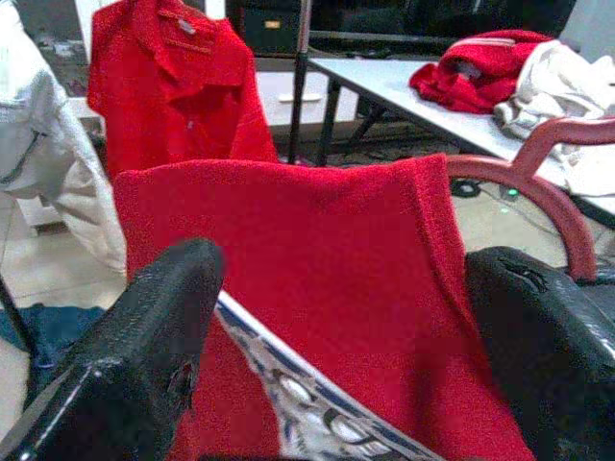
The longest measurement of the red fabric seen at (498, 53) is around 21.3 cm.
The distance between the camera and the white cloth seen at (560, 85) comes out to 60.0 cm.
The range from the camera to the red fabric seen at (498, 53) is 72.1 cm.
